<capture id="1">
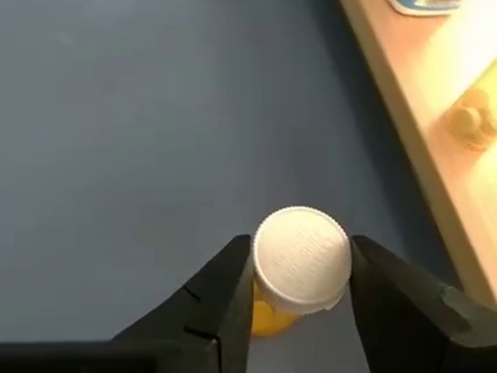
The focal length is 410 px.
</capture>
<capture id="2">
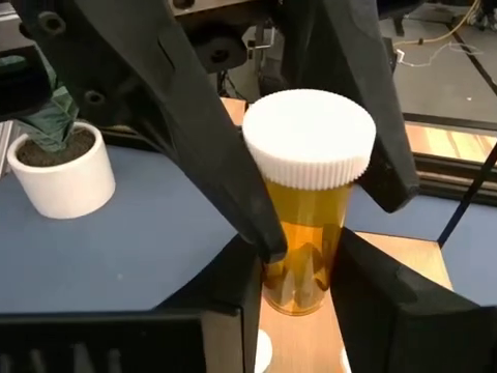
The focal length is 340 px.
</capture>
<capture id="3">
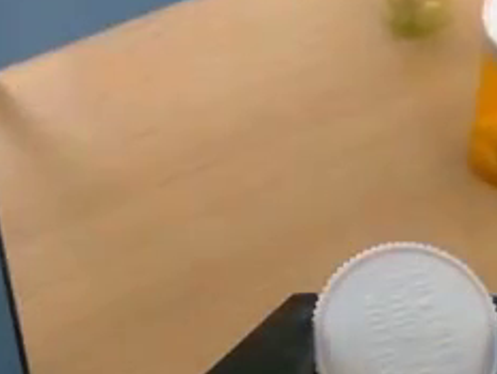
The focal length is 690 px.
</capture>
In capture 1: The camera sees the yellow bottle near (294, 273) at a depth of 102 mm.
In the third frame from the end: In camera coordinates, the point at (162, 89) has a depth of 204 mm.
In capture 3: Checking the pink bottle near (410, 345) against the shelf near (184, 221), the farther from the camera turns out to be the shelf.
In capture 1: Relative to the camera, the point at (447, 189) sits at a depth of 145 mm.
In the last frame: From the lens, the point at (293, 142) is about 216 mm away.
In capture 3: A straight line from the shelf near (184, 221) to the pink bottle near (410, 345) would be 129 mm long.
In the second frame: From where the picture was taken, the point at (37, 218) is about 406 mm away.
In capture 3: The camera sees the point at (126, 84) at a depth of 238 mm.
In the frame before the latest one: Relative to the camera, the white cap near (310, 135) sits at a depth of 60 mm.
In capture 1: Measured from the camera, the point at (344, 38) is 241 mm away.
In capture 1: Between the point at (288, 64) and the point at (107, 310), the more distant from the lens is the point at (288, 64).
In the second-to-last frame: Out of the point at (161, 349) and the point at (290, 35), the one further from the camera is the point at (290, 35).
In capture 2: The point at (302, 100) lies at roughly 69 mm from the camera.
